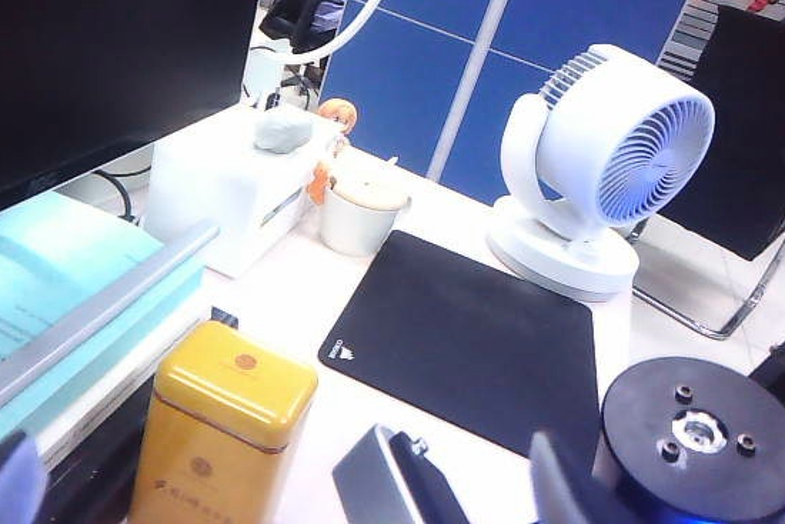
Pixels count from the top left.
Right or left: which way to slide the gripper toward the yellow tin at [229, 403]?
left
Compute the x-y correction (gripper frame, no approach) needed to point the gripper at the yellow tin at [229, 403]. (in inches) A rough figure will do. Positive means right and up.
[-2, -8]
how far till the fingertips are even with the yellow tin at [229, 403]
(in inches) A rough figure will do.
7
